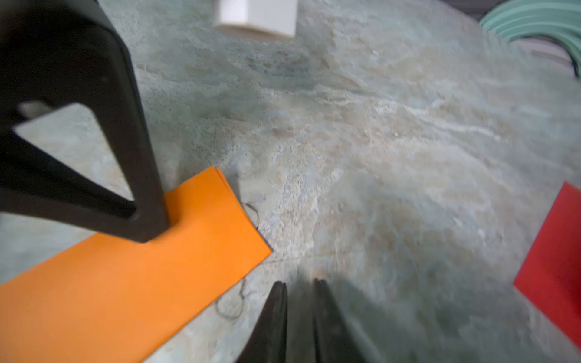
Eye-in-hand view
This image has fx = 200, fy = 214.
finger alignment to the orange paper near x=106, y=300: Left 8.9 centimeters, then down 0.1 centimeters.
